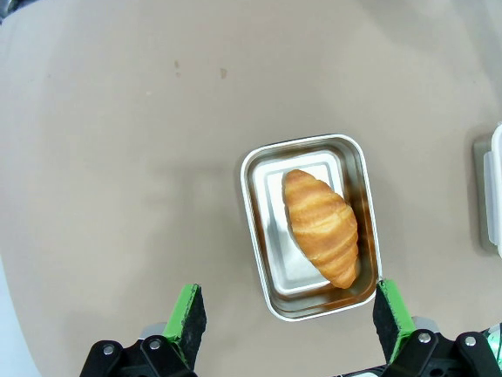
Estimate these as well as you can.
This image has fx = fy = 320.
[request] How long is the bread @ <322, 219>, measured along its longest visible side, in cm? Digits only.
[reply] 13.7
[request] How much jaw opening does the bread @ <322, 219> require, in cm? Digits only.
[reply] 6.7
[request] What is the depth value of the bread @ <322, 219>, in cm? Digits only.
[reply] 32.1
